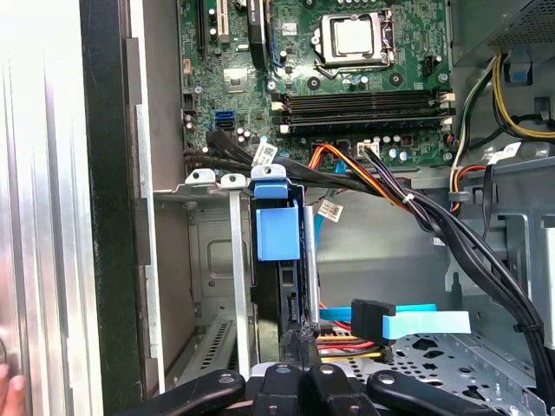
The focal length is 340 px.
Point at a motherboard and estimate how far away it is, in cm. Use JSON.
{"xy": [293, 74], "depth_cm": 31.1}
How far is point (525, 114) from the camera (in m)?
0.322
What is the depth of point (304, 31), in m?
0.312
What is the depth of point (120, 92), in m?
0.154
